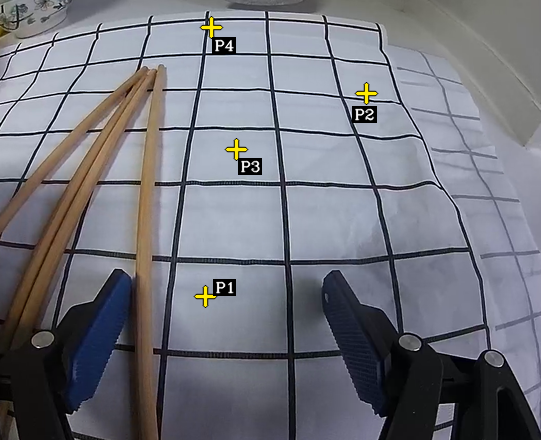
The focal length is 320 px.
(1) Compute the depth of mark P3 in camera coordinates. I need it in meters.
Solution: 0.160 meters
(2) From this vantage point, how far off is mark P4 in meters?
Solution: 0.209 meters
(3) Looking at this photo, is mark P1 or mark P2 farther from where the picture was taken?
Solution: mark P2
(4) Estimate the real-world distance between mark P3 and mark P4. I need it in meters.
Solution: 0.124 meters
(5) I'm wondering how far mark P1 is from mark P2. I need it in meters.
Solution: 0.172 meters
